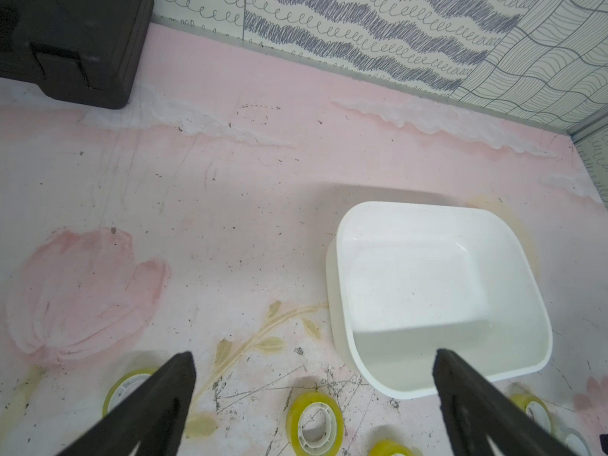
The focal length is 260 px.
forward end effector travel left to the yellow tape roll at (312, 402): 7.2 centimeters
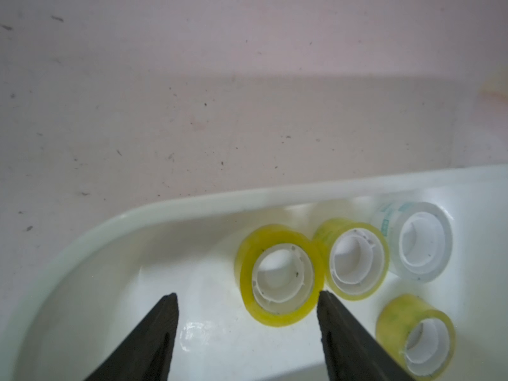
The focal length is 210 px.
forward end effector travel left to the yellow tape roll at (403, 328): 2.0 centimeters
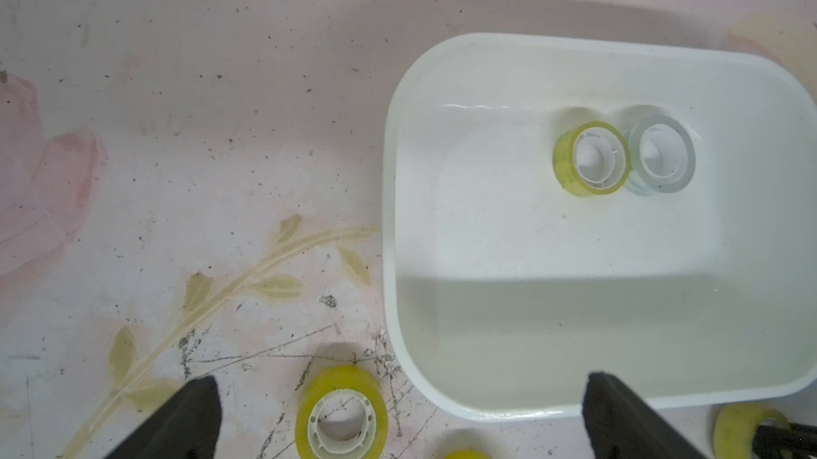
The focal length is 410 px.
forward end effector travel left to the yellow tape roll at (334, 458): 6.4 centimeters
